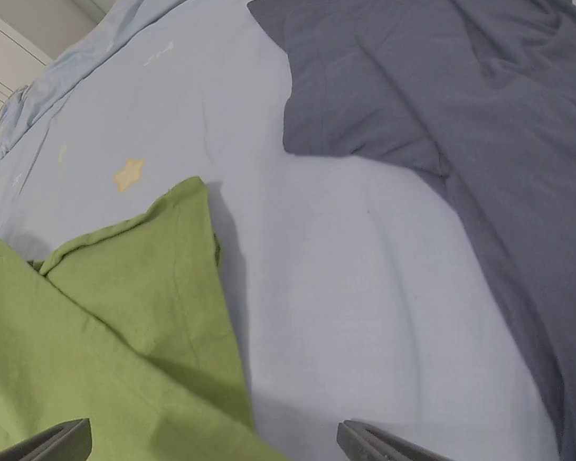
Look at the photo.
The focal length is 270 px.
(1) Which one is deeper in the image, point (69, 80) or point (143, 310)?
Solution: point (69, 80)
(2) Is point (273, 60) at less than 20 inches from the camera?
Solution: yes
(3) the depth at point (123, 284)?
Solution: 5.0 inches
(4) What's the z-distance of point (255, 105) from the camera?
Solution: 7.6 inches
